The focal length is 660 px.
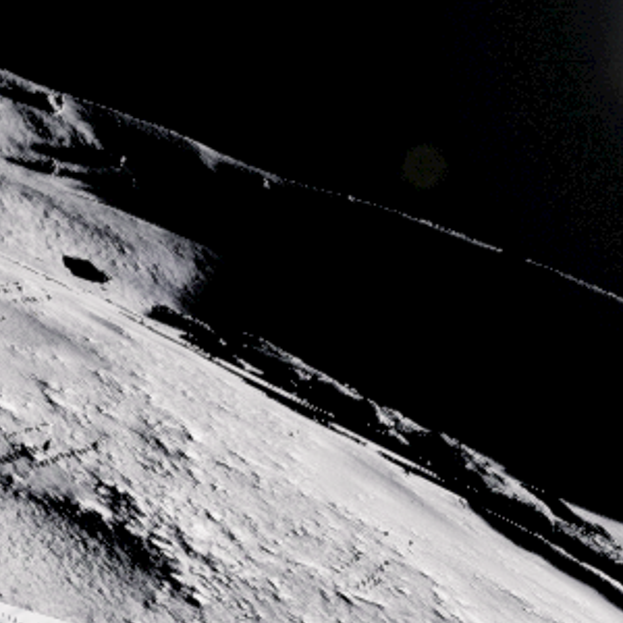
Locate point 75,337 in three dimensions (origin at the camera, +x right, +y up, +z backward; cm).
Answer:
(-149, -14, -426)

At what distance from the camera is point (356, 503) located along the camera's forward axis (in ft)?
12.4

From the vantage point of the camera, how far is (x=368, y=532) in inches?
134

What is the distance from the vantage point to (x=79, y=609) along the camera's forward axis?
5.84 ft

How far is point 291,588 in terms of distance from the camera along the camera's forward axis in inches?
95.9

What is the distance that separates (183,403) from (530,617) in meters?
2.08

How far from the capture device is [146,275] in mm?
77622

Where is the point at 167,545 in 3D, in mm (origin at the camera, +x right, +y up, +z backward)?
(-469, -735, -2287)

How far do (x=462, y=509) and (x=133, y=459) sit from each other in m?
3.36

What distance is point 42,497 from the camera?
218 centimetres

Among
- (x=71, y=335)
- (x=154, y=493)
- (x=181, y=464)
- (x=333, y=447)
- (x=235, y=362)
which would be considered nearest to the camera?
(x=154, y=493)

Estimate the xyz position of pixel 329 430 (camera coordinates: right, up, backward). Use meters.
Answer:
(0.15, -1.00, -6.06)

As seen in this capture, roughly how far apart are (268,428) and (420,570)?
1523 mm

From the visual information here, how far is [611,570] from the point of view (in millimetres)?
5372

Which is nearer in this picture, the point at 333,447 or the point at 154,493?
the point at 154,493

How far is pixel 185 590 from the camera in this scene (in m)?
2.08

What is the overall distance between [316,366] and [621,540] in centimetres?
3377

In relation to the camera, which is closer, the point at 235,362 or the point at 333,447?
the point at 333,447

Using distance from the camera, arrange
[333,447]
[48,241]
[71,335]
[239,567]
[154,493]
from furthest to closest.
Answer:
[48,241]
[333,447]
[71,335]
[154,493]
[239,567]

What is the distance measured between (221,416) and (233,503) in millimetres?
1264

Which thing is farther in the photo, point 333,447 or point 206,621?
point 333,447

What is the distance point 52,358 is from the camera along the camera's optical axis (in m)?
3.61

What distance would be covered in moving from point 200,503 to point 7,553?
3.25 ft
